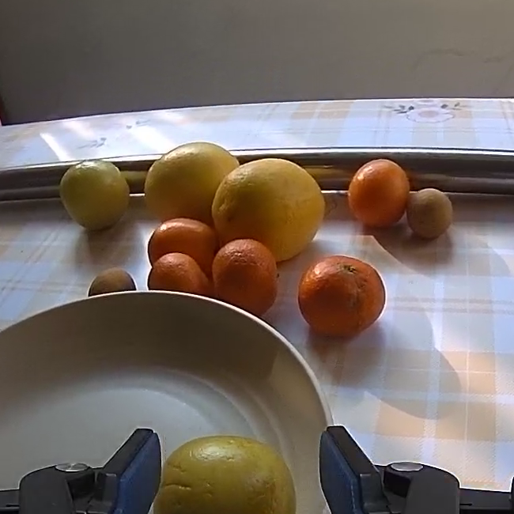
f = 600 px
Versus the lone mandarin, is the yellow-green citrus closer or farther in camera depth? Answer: closer
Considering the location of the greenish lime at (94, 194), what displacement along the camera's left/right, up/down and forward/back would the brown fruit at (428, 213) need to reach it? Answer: left 20.4 centimeters, up 2.2 centimeters, forward 6.5 centimeters
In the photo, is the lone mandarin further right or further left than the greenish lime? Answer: right
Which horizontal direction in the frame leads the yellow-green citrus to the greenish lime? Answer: left
